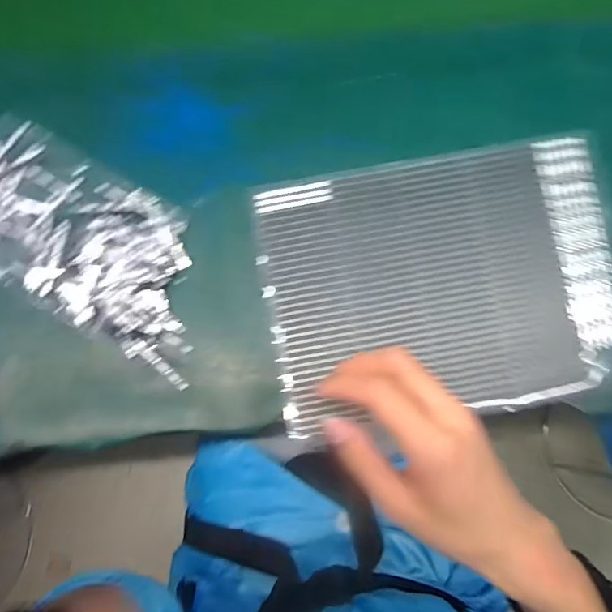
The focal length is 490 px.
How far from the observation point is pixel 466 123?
52.2cm

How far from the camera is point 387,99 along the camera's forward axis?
0.528 m

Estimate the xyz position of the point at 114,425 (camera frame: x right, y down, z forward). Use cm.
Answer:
(-15.9, 10.0, 40.9)

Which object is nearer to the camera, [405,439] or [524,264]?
[405,439]

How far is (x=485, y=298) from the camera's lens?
424 mm

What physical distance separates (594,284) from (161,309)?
37.2 centimetres

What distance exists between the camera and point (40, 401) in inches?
16.26

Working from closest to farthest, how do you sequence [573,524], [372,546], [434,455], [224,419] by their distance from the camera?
[434,455]
[224,419]
[372,546]
[573,524]

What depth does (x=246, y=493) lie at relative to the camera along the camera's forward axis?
538mm

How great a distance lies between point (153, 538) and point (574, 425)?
933 mm

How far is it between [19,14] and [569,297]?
1.728ft

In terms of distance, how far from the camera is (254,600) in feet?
1.535

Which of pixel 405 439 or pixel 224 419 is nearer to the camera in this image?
pixel 405 439

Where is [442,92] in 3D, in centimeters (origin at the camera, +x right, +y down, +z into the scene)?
(14.3, -22.2, 52.2)

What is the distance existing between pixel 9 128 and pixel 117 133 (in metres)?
0.089

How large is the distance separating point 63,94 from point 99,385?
254mm

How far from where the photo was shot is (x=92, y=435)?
409 mm

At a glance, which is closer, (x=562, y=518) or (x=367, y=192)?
(x=367, y=192)

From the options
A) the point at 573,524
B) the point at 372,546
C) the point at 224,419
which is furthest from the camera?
the point at 573,524

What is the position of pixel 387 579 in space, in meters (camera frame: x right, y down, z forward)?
(0.077, 0.258, 0.444)

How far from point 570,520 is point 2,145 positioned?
3.949 feet

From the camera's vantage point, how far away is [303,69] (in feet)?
1.677

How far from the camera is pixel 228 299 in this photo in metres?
0.422
